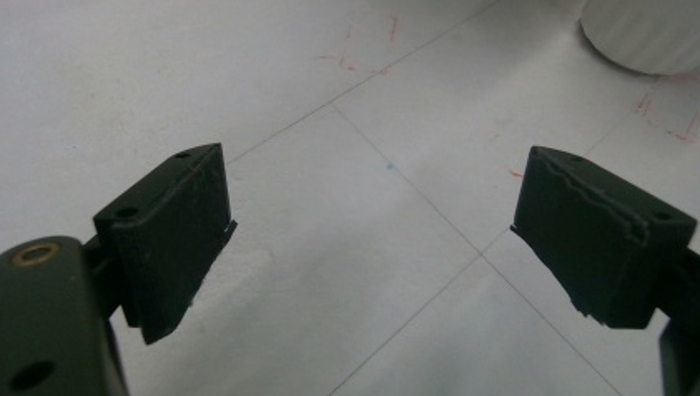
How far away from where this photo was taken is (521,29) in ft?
0.639

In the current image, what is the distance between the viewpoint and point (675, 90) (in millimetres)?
179

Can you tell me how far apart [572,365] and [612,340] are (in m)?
0.019

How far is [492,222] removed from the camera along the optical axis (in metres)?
0.144

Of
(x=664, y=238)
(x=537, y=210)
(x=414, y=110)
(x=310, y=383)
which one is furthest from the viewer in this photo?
(x=414, y=110)

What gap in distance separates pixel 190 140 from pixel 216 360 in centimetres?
8.8

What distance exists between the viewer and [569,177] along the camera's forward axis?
8.0 centimetres

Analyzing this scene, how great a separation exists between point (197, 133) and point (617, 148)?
18.7 cm

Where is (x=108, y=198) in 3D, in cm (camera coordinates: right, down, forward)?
(-9.3, 0.0, 13.9)

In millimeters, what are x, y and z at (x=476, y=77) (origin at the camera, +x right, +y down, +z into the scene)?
(62, -60, 178)

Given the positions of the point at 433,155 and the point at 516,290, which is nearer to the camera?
the point at 516,290

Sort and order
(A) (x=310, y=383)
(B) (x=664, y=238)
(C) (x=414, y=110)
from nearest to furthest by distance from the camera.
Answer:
1. (B) (x=664, y=238)
2. (A) (x=310, y=383)
3. (C) (x=414, y=110)

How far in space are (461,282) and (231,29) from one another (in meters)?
0.164

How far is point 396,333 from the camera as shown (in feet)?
0.403

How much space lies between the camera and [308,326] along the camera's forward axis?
12.2 cm

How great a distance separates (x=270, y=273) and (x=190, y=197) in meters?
0.058

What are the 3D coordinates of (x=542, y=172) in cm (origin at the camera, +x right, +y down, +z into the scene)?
(4.7, -0.6, 8.8)

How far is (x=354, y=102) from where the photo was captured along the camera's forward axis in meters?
0.167

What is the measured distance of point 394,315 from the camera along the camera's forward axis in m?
0.126

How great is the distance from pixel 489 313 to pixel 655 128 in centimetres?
12.6

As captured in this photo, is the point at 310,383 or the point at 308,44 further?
the point at 308,44

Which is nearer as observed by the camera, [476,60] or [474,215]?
[474,215]

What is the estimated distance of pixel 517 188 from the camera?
0.151m
